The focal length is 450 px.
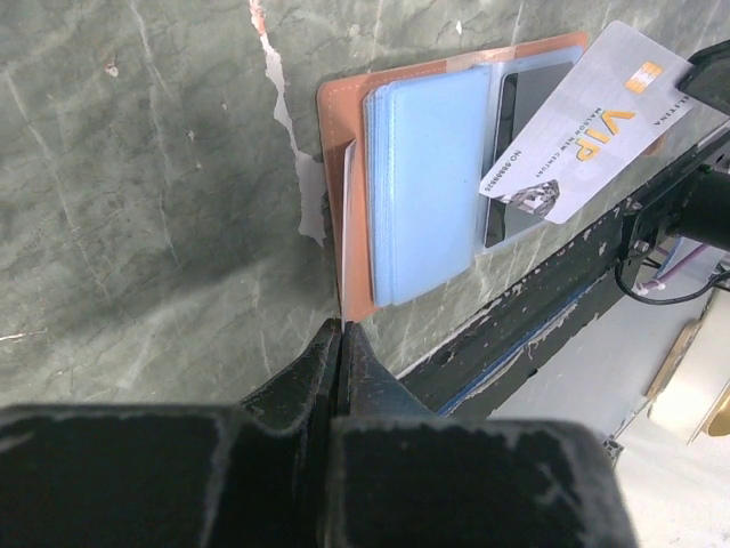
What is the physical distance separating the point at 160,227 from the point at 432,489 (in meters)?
0.131

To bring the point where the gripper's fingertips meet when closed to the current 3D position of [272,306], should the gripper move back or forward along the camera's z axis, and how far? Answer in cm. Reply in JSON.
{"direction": "forward", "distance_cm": 2.9}

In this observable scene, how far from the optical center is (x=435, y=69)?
0.586 feet

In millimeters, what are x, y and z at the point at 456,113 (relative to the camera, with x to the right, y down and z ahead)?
(36, -64, 174)

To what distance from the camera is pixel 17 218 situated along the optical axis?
115mm

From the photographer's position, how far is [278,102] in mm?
145

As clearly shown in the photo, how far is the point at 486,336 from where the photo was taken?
11.80 inches

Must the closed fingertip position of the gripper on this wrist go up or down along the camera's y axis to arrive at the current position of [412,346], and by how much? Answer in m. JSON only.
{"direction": "down", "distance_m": 0.020}

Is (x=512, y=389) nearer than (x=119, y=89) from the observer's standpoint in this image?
No

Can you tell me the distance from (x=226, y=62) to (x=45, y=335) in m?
0.097

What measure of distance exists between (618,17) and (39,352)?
1.010 ft

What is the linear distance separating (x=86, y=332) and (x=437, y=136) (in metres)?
0.140

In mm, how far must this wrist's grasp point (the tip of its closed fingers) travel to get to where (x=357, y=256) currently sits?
49

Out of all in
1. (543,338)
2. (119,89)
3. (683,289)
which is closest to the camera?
(119,89)

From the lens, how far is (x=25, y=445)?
0.106ft

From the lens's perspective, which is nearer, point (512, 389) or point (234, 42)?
point (234, 42)

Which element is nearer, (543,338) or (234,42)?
(234,42)

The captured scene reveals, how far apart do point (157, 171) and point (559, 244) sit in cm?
26.9

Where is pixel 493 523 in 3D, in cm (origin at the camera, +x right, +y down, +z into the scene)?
(0.9, 1.6, 2.9)

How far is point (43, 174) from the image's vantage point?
0.114 metres

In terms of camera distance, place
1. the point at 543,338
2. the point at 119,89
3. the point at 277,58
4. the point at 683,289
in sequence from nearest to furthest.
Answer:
the point at 119,89
the point at 277,58
the point at 543,338
the point at 683,289

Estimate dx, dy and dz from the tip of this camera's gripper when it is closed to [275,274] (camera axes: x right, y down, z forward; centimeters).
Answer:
(-3.6, -2.0, 2.4)

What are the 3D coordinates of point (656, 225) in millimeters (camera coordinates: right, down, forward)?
(256, -45, 388)

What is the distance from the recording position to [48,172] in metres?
0.115

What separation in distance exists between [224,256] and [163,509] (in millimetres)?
133

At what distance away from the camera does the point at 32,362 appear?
132mm

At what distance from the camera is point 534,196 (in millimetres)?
217
